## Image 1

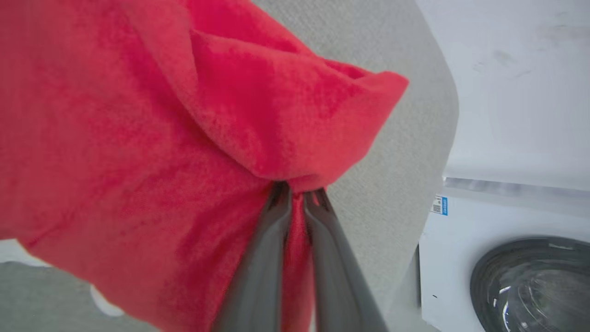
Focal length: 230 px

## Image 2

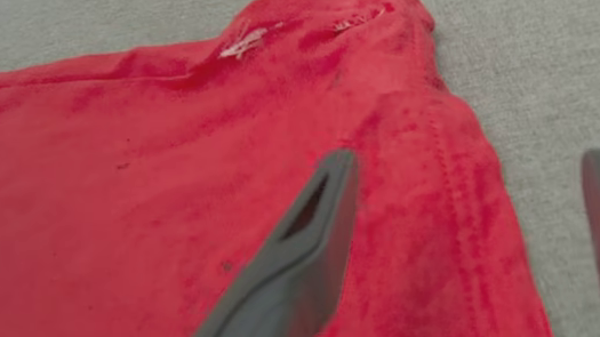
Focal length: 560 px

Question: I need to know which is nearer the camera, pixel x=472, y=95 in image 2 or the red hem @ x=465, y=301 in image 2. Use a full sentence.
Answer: Of the two, pixel x=472, y=95 in image 2 and the red hem @ x=465, y=301 in image 2, the one nearest the camera is the red hem @ x=465, y=301 in image 2.

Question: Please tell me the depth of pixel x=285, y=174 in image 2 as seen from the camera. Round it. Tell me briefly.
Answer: The depth of pixel x=285, y=174 in image 2 is 17 cm.

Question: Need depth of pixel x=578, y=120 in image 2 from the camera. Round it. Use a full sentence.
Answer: The picture puts pixel x=578, y=120 in image 2 at a depth of 15 cm.

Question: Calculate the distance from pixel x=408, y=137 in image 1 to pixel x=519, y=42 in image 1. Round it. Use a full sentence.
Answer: Pixel x=408, y=137 in image 1 and pixel x=519, y=42 in image 1 sit about 39 cm from each other.

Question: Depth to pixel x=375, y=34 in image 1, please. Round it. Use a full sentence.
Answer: In camera coordinates, pixel x=375, y=34 in image 1 has a depth of 21 cm.

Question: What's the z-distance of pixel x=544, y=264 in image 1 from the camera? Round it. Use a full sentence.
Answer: The estimated depth of pixel x=544, y=264 in image 1 from the camera is 46 cm.

